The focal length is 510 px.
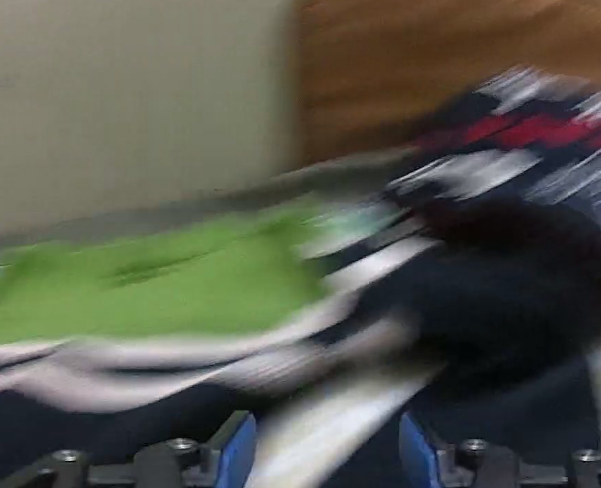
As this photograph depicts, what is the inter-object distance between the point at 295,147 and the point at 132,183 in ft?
0.664

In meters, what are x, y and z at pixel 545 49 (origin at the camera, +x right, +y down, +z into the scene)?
(0.218, -0.182, 0.405)

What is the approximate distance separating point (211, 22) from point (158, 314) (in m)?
0.291

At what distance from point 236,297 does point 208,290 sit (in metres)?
0.028

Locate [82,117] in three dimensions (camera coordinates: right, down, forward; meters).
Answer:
(-0.250, -0.150, 0.545)

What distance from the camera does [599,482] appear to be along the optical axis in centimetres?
7.2

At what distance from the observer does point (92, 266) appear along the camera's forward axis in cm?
47.4

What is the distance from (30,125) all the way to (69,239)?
0.152m

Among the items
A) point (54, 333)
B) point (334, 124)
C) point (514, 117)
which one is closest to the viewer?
point (514, 117)

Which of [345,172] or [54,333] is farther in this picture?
[345,172]

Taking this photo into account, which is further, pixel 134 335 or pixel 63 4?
pixel 63 4

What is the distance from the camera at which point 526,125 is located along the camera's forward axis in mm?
291

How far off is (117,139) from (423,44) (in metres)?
0.343

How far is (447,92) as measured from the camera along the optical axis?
0.440 m

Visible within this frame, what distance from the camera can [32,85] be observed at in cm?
53.4

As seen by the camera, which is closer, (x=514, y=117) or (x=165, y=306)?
(x=514, y=117)

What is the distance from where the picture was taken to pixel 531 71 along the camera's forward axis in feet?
1.364

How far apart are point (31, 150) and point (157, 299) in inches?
13.49

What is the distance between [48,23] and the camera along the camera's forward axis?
494 millimetres

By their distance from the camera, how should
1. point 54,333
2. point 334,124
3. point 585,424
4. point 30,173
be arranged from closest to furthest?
point 585,424 → point 54,333 → point 334,124 → point 30,173

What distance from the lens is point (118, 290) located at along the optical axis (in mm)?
413

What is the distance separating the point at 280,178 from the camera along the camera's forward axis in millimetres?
534

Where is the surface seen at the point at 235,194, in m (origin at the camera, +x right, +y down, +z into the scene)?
(-0.070, -0.053, 0.552)
